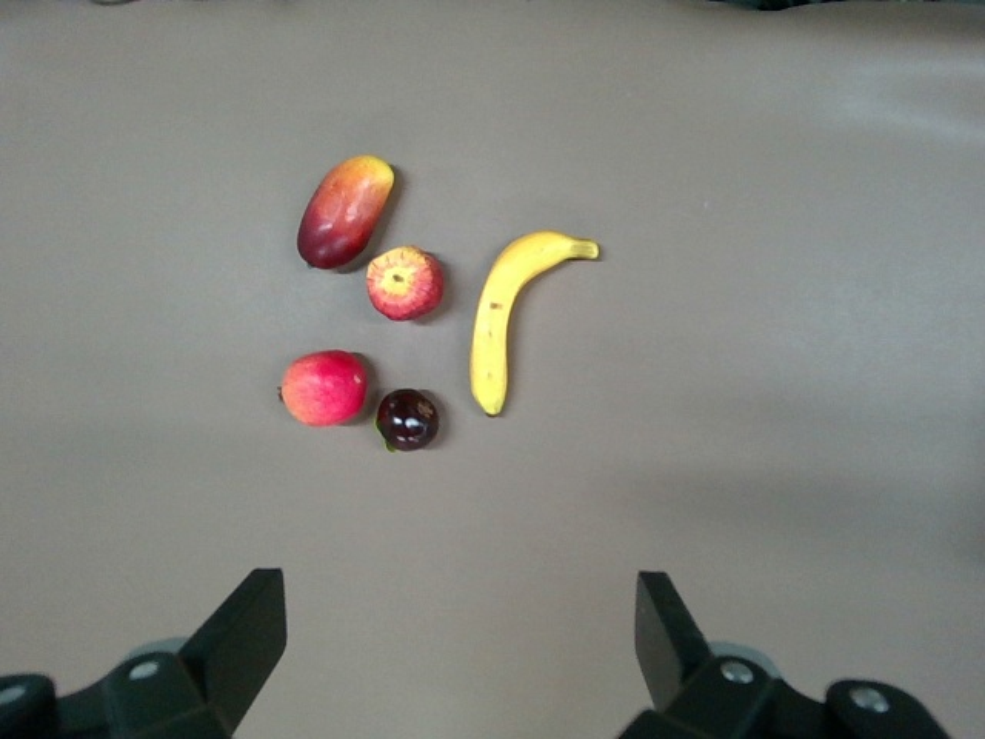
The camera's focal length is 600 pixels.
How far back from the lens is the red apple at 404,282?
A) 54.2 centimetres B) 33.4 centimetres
A)
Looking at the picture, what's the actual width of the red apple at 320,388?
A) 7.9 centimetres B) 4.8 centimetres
A)
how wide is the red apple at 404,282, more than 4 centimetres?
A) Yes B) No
A)
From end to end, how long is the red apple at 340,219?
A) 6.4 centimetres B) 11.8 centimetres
B)
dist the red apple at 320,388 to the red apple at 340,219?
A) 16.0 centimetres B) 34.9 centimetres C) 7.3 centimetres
A)
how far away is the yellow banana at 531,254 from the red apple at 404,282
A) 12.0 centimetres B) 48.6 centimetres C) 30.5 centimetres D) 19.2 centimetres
A)
